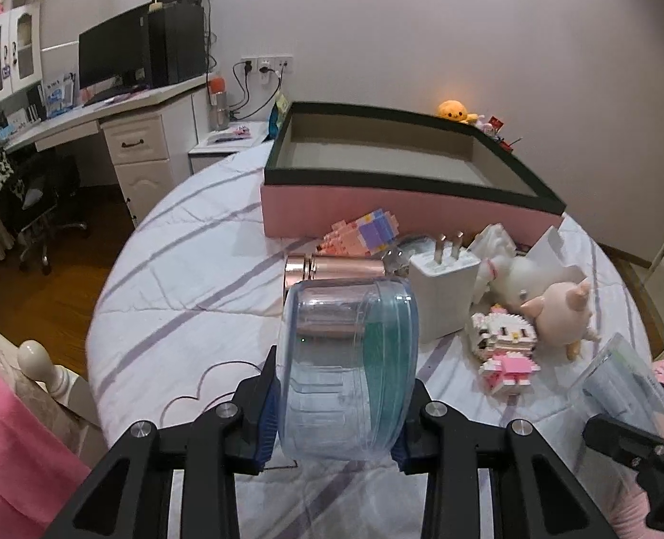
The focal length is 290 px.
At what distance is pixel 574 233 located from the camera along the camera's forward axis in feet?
0.960

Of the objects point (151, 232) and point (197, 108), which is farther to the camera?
point (197, 108)

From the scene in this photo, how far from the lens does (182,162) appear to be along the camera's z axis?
1.035 meters

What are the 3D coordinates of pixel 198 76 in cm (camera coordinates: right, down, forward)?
(-60.0, -88.7, 102.1)

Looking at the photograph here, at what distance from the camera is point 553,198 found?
23.3 centimetres

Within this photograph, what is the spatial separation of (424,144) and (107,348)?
45.4 cm

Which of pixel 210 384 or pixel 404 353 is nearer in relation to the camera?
pixel 404 353

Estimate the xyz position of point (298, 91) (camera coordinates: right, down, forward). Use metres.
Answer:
(-0.156, -0.854, 1.214)

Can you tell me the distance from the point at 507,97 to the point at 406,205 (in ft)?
4.874

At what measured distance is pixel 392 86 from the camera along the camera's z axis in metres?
1.170

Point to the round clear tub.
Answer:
(349,370)

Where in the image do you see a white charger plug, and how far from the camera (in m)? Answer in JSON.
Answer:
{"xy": [444, 294], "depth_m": 0.156}

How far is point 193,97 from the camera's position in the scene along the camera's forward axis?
0.991 m

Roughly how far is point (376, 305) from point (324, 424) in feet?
0.122

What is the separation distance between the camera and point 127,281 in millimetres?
180

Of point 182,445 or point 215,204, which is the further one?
point 215,204

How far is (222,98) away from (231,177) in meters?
1.168

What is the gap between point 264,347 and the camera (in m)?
0.156

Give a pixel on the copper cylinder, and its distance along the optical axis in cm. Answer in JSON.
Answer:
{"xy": [335, 270], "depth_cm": 15.0}

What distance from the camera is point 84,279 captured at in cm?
106.4
